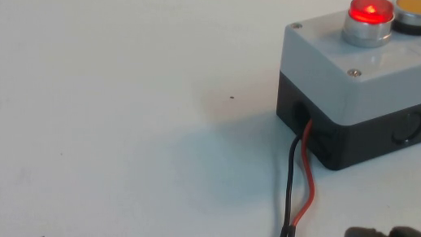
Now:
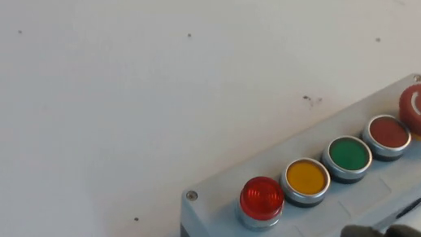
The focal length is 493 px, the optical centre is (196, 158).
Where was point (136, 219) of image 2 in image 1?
[231, 97]
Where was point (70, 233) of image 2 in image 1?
[166, 103]
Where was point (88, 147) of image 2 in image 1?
[188, 53]
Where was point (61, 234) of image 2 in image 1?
[158, 103]
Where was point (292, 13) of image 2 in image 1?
out of view
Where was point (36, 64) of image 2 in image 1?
[147, 5]
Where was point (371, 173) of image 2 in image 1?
out of view
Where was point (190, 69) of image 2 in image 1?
[288, 12]
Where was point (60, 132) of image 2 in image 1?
[164, 43]
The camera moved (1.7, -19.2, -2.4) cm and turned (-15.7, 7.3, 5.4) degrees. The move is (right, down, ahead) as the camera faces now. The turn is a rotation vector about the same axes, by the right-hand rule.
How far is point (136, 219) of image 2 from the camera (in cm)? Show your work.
Same point in image 1: (231, 97)
Lens distortion: small
Corrected for the turn = (231, 97) rotated by (15.7, -7.3, -5.4) degrees = (155, -49)
Shift in y = -49 - 219 = -268 px
Pixels from centre = -49 - 158 = -207 px
Depth = (focal length · move down - pixels from centre · move ahead) / shift = (493 · (-19.2) - (-207) · (-2.4)) / (-268) = (-9465.6 - 496.8) / (-268) = -9962.4 / (-268) = 37.2 cm
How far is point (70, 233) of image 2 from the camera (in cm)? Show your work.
Same point in image 1: (166, 103)
Lens distortion: small
Corrected for the turn = (166, 103) rotated by (15.7, -7.3, -5.4) degrees = (85, -38)
Shift in y = -38 - 233 = -271 px
Pixels from centre = -38 - 158 = -196 px
Depth = (focal length · move down - pixels from centre · move ahead) / shift = (493 · (-19.2) - (-196) · (-2.4)) / (-271) = (-9465.6 - 470.4) / (-271) = -9936 / (-271) = 36.7 cm
